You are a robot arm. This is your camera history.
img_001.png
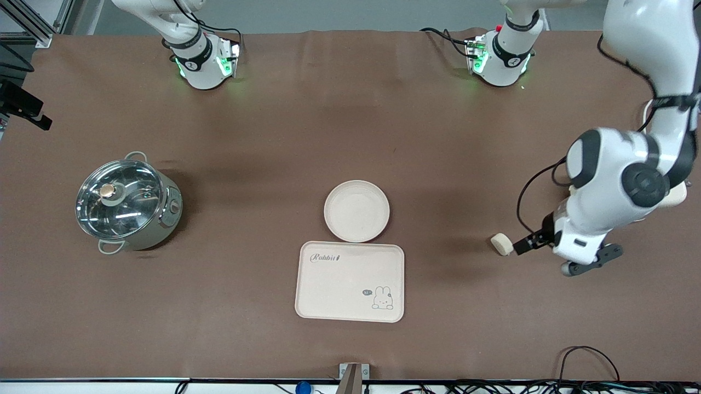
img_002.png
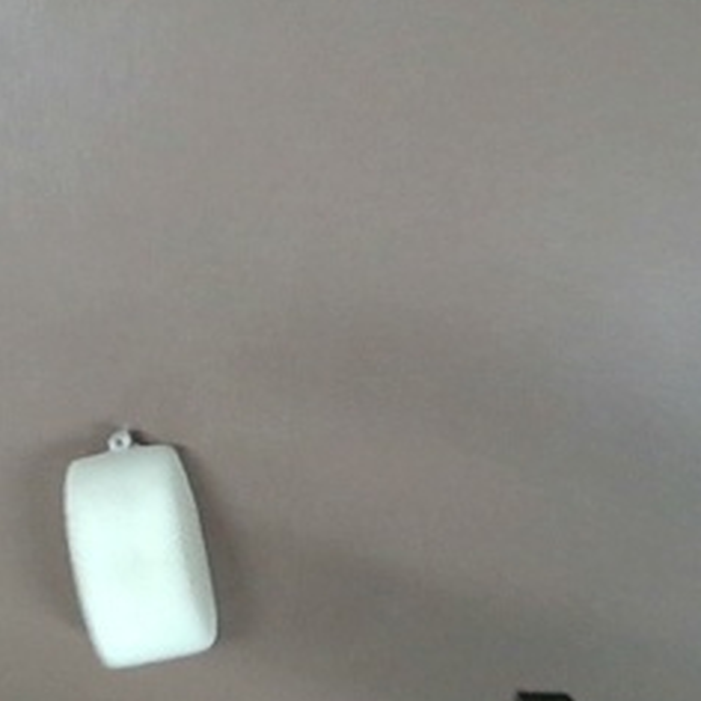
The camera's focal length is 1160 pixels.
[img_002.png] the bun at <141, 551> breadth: 1.5 inches
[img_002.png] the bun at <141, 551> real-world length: 2.8 inches
